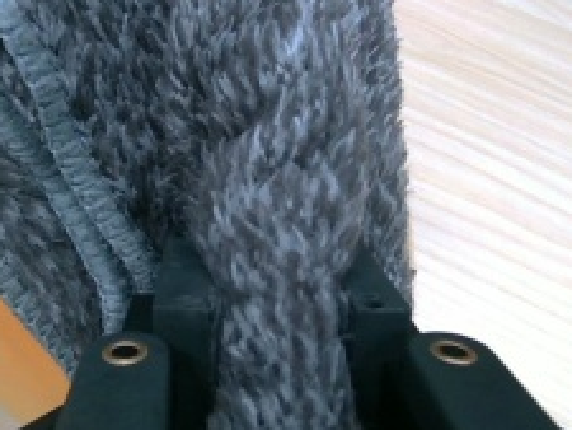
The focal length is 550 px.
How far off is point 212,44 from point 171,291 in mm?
38

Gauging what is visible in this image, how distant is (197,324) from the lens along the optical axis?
0.241 ft

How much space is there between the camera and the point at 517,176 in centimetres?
25.8

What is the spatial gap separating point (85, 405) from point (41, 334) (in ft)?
0.154

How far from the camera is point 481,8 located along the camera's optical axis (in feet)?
1.034

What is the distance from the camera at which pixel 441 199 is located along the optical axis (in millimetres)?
244

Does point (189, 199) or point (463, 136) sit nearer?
point (189, 199)

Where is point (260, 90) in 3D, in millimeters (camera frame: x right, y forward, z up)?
(-4, 82, 18)

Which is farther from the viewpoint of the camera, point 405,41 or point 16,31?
point 405,41

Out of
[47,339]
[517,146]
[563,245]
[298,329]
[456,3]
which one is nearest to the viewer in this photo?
[298,329]

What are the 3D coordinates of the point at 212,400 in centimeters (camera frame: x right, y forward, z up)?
(-1.0, 7.6, -2.6)

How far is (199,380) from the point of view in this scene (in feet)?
0.246

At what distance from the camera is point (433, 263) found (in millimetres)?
227

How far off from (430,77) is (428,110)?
2.2 cm

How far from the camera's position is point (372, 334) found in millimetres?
77

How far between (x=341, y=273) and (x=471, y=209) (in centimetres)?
17.7

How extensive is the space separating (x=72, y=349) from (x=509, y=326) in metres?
0.171

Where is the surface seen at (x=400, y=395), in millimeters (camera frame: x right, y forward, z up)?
(14, 73, -23)

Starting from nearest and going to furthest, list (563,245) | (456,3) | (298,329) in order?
(298,329) → (563,245) → (456,3)

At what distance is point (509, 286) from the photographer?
229 mm

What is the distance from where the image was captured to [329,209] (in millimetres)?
81

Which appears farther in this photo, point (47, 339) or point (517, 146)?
point (517, 146)

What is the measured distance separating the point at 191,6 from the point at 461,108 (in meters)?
0.212
